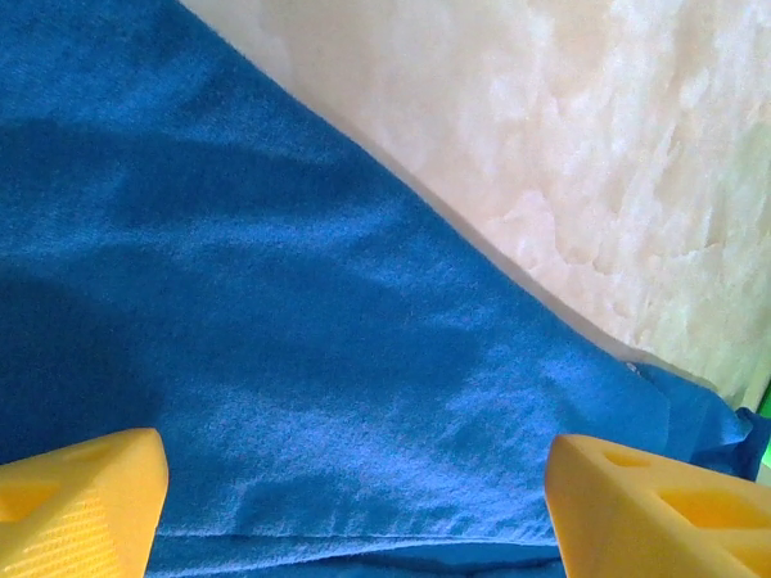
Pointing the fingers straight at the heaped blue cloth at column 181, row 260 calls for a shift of 3.4 centimetres left and 3.1 centimetres up.
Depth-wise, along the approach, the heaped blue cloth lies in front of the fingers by 2.1 centimetres.
